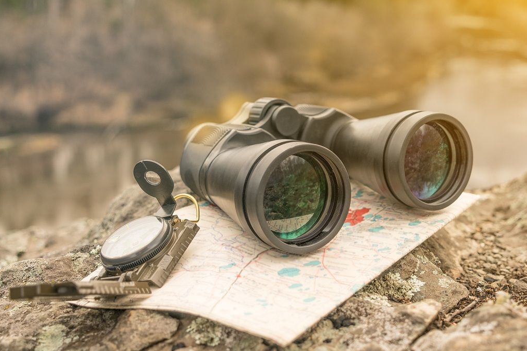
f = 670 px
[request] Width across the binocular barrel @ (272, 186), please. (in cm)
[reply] 6.5
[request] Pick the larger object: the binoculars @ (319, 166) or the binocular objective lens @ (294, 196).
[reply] binoculars
